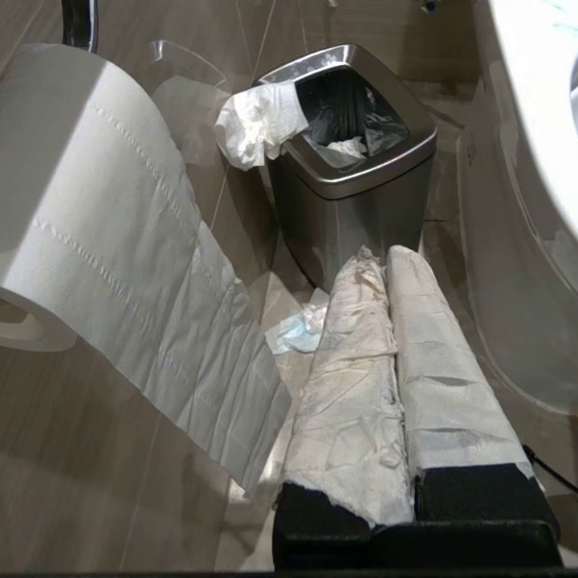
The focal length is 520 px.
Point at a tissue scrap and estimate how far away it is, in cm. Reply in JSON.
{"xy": [262, 119], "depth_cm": 64.5}
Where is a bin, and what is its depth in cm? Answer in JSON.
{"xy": [348, 197], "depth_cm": 63.4}
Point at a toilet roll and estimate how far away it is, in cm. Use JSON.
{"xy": [52, 221], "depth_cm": 17.7}
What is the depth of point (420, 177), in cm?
67.3
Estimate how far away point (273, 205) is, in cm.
84.7
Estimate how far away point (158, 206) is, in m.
0.227
